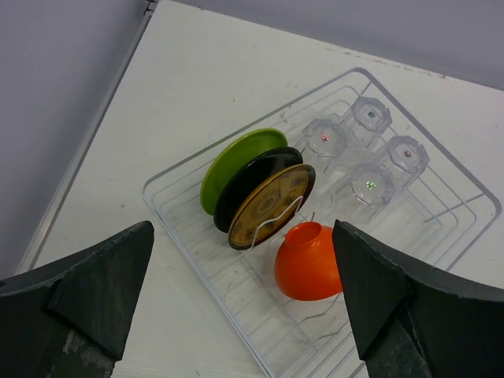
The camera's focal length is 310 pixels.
Input: So, is the black plate at (277, 159) currently right of my fingers? Write 1 for yes and 0 for no.
Output: 1
Input: Measured directly from the gripper's fingertips, is the yellow patterned plate at (272, 197) more than 10cm away? Write 1 for yes and 0 for no.
Output: 1
Input: Does a forward translation of 42cm leave the gripper's fingertips short of the point level with the lime-green plate at (260, 141)? Write 1 for yes and 0 for no.
Output: 0
Input: From the camera's perspective, does the lime-green plate at (260, 141) sit right or left of the hand?
Output: Right.
